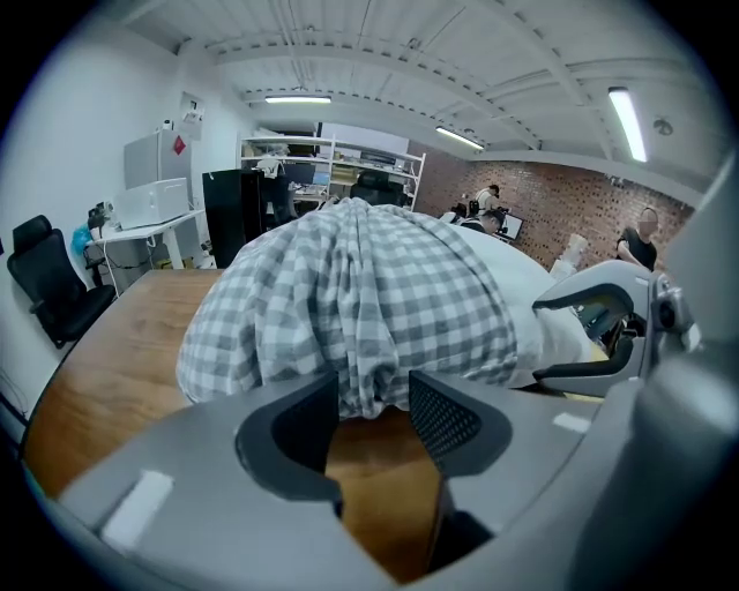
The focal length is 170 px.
<question>What's the distance from my viewpoint to the point at (446, 417) (meters)? Leave out the unit.</question>
<answer>0.06</answer>
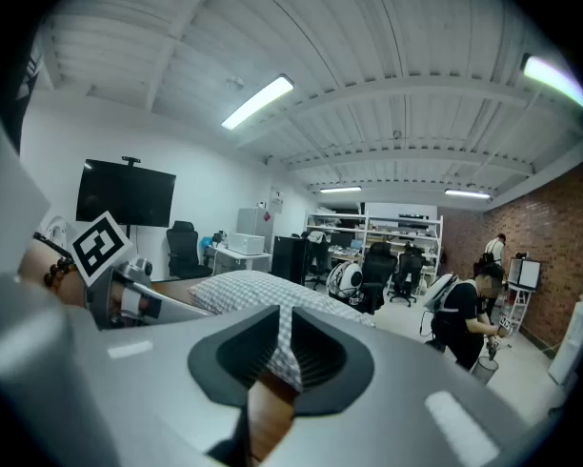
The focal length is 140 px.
<question>What's the distance from my viewpoint to the point at (250, 218) (meters)? Leave out the unit.</question>
<answer>2.48</answer>
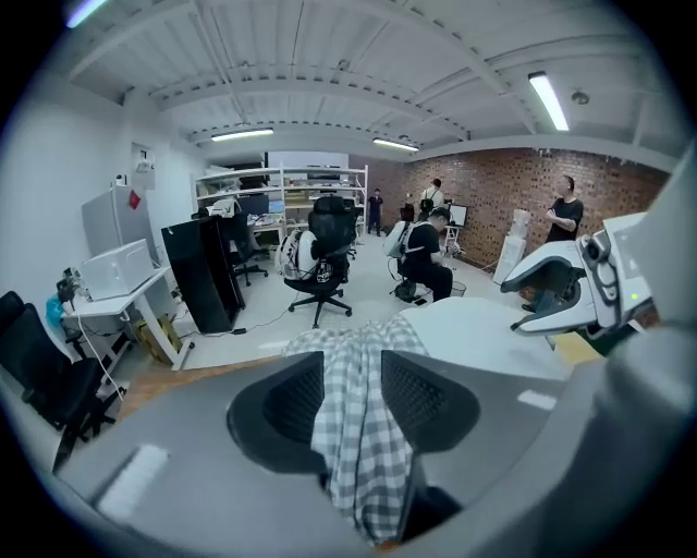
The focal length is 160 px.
<question>What's the distance from my viewpoint to the point at (444, 275) (meters)? Leave out the unit.</question>
<answer>1.45</answer>
